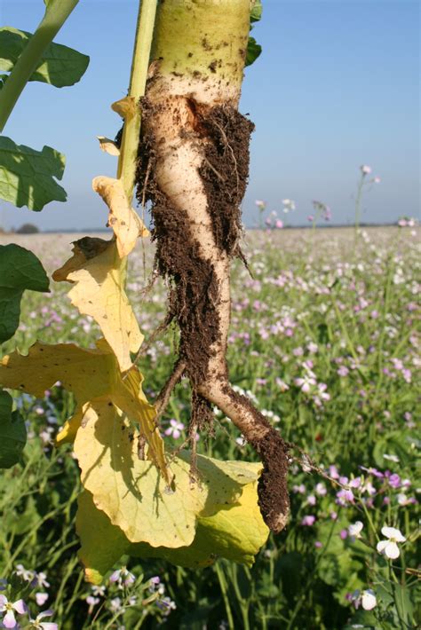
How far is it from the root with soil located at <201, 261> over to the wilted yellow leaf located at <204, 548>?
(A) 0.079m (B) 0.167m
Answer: B
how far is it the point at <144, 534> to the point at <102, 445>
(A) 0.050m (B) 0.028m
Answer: A
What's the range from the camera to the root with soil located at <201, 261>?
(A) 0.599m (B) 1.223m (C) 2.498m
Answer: A
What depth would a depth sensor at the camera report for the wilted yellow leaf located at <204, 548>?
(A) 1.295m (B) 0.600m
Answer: B
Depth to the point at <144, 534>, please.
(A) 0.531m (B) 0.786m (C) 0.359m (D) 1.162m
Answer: A
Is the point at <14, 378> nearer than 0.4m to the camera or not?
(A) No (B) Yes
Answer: A
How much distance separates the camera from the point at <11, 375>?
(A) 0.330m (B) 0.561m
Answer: B
